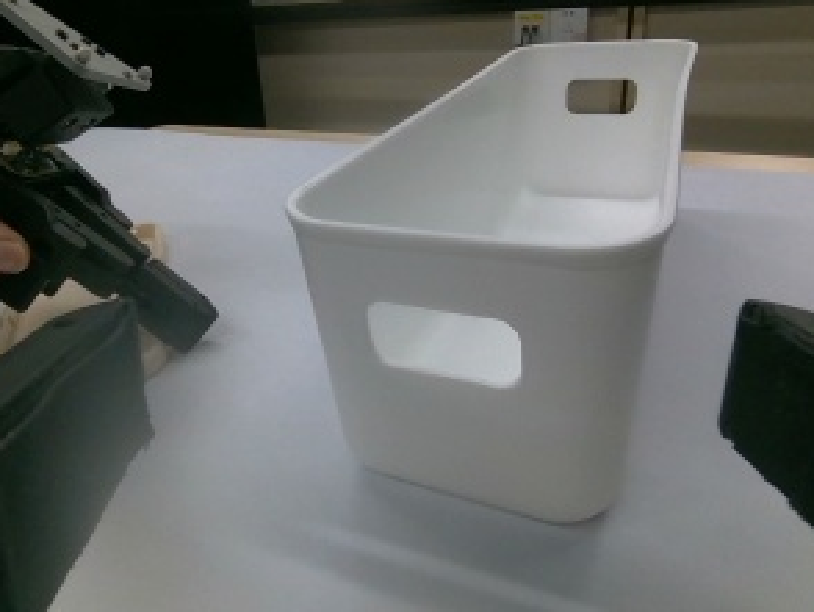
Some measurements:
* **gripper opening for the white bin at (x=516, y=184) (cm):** 8.9
